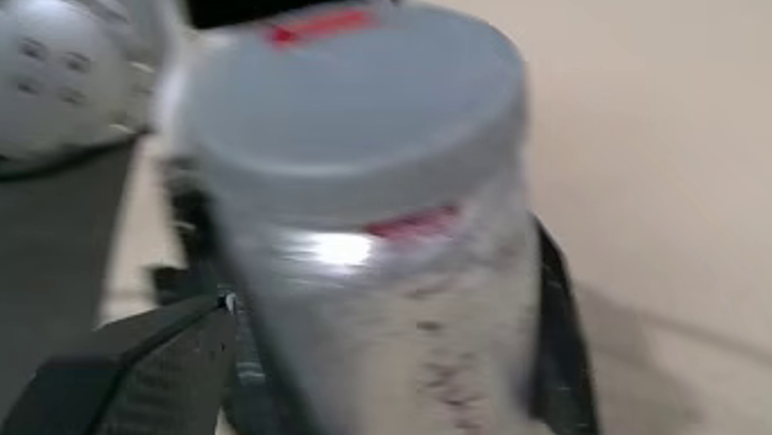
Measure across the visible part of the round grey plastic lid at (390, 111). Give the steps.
True span: about 4.7 cm
Opposite edges: (186, 136), (523, 95)
Apparent span = sqrt((523 - 186)^2 + (136 - 95)^2) = 339 px
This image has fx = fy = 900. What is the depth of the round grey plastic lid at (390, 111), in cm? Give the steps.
Distance = focal length * true span / apparent span = 900 * 4.7 / 339 = 12.5 cm
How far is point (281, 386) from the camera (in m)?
0.139
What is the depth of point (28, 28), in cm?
23.5
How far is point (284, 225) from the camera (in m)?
0.119
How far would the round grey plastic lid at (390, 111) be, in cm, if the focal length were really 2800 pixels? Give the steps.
Distance = focal length * true span / apparent span = 2800 * 4.7 / 339 = 38.8 cm
